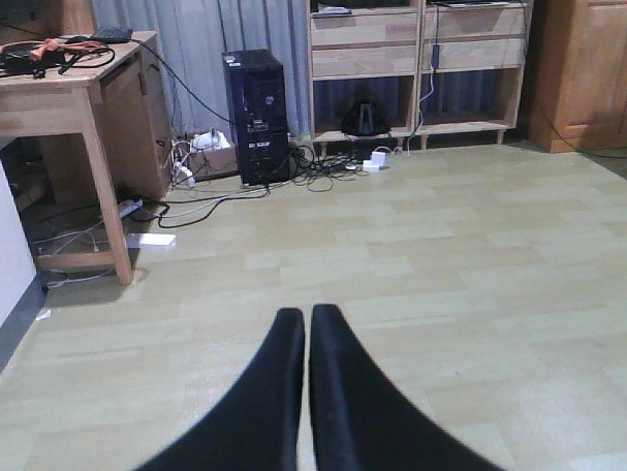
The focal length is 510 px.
The point at (519,175) sits 260 centimeters from the camera.
Of the point at (457,41) and the point at (83,48), the shallower in depth is the point at (83,48).
The point at (378,446) is at a depth of 7 centimeters.
Between the point at (340,26) and the point at (43,332), the object deeper in the scene is the point at (340,26).
The point at (381,126) is at a depth of 288 centimeters.
